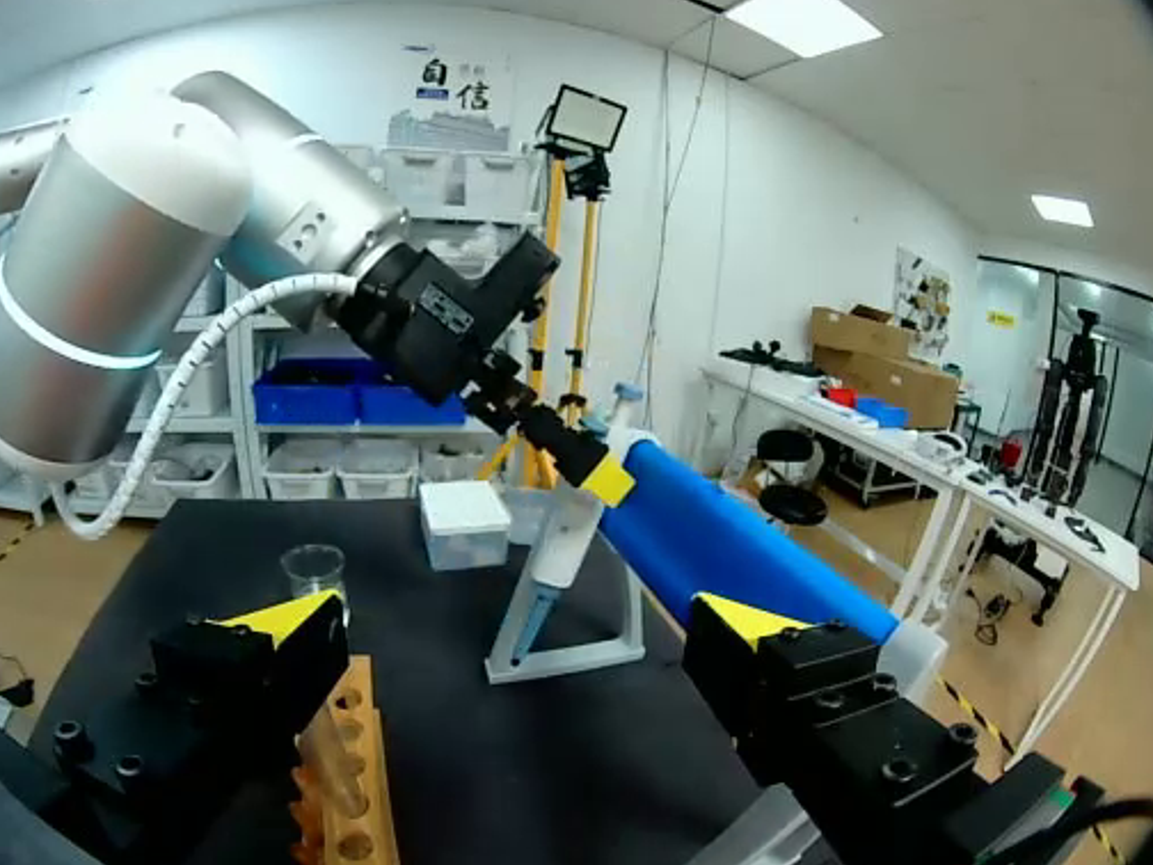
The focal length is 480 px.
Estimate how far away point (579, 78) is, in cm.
206.9
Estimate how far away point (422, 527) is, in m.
0.694
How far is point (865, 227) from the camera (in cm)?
278.5
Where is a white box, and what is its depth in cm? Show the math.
Pixel: (460, 513)
Opposite edges: (424, 528), (508, 521)
Size in the image = √((508 − 424)² + (528 − 521)²) = 84 px
Real size ≈ 10.6 cm
Depth = focal length × real size ÷ size in the image = 480 × 10.6 ÷ 84 = 60.6 cm
